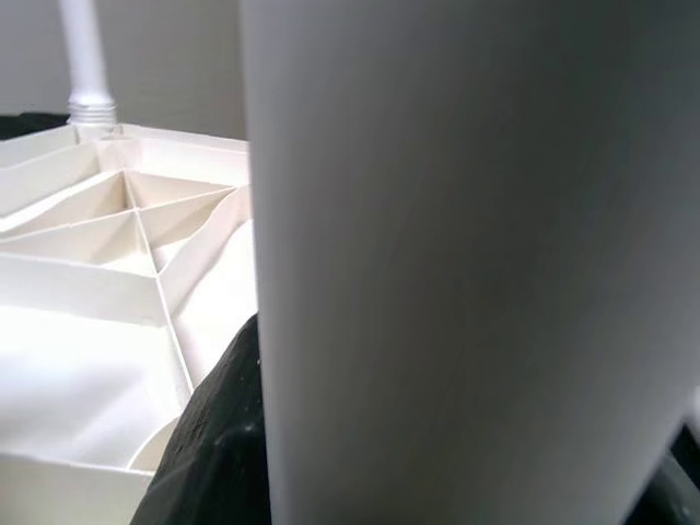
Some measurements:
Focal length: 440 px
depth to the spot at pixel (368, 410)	6.3 centimetres.
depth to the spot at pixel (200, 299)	28.2 centimetres.
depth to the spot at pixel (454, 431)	6.2 centimetres.
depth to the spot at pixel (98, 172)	43.9 centimetres.
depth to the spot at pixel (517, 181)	5.0 centimetres.
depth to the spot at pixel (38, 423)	18.0 centimetres.
